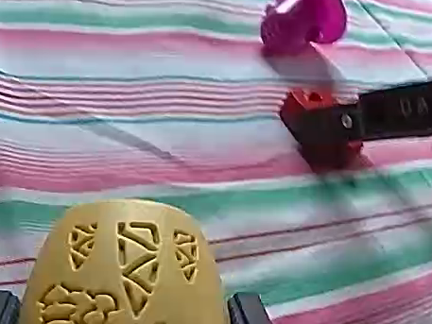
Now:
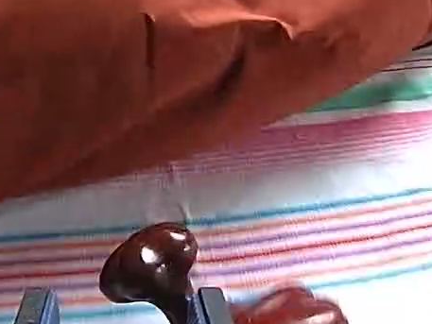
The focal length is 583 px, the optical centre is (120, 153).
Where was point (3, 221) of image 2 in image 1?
out of view
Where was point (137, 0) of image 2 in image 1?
out of view
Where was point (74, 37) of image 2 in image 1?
out of view
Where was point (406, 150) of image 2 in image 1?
out of view
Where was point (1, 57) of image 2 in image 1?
out of view
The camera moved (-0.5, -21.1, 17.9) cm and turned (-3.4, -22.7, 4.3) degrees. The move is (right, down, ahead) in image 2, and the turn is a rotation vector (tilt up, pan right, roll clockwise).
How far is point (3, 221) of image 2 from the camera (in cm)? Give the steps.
In image 1: out of view, so can't triangulate
Depth by eye ≈ 20.4 cm
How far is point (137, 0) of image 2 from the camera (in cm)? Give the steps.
In image 1: out of view, so can't triangulate
Depth by eye ≈ 18.4 cm
